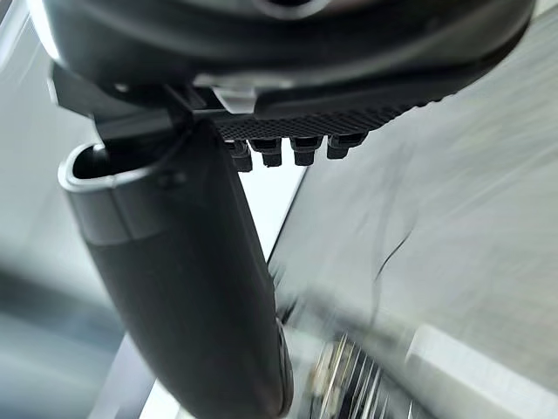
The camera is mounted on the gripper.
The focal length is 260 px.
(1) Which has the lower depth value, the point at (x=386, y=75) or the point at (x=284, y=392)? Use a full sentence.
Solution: Of the point at (x=386, y=75) and the point at (x=284, y=392), the shallower in depth is the point at (x=386, y=75).
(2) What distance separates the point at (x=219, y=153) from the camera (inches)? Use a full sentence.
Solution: The camera depth at the point at (x=219, y=153) is 2.3 inches.
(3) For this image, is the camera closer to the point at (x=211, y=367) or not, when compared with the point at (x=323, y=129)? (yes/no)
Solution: yes
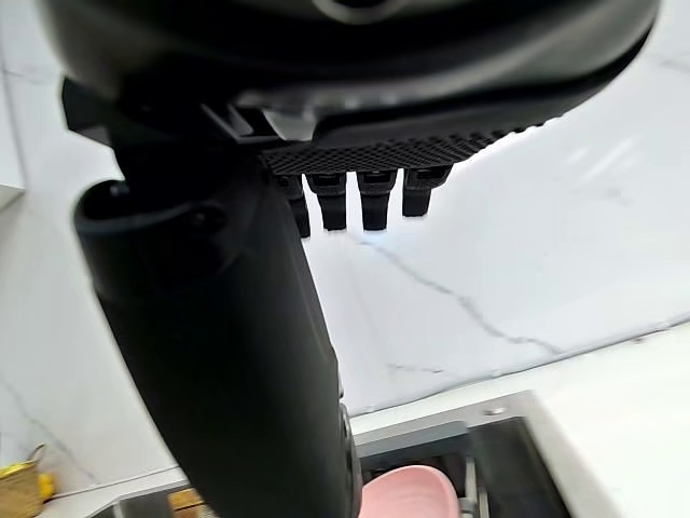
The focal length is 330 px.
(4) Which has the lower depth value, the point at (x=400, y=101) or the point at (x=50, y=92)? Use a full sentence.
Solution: Of the point at (x=400, y=101) and the point at (x=50, y=92), the shallower in depth is the point at (x=400, y=101).
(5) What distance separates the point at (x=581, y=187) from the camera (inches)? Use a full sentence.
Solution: The camera depth at the point at (x=581, y=187) is 18.5 inches.
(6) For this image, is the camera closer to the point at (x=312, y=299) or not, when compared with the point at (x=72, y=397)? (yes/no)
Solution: yes
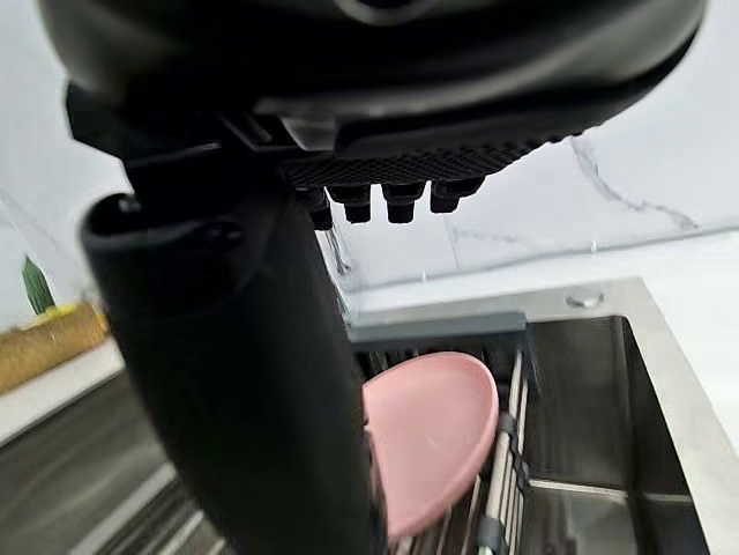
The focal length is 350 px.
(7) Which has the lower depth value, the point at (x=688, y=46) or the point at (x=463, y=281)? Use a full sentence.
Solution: Of the point at (x=688, y=46) and the point at (x=463, y=281), the shallower in depth is the point at (x=688, y=46).
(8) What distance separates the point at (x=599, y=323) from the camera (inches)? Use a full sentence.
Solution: The camera depth at the point at (x=599, y=323) is 12.0 inches.
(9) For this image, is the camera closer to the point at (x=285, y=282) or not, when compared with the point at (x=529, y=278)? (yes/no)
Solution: yes
